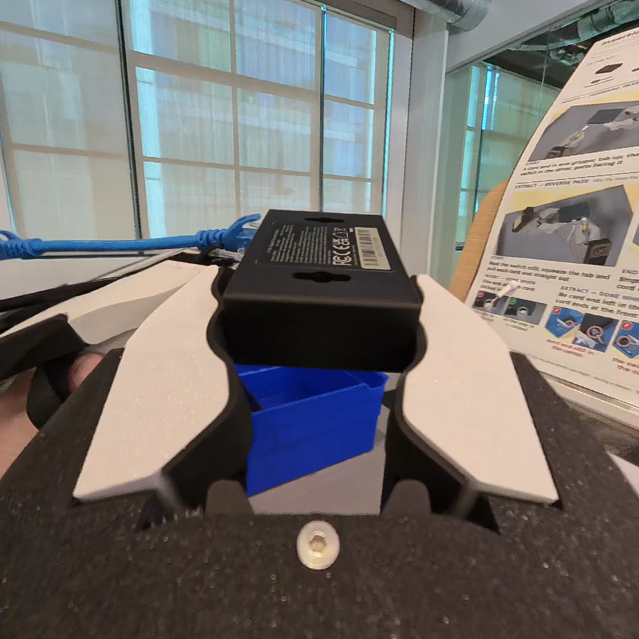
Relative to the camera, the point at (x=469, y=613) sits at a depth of 0.04 metres.
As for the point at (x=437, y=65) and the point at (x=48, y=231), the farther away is the point at (x=437, y=65).
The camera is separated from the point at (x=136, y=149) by 2.45 metres.
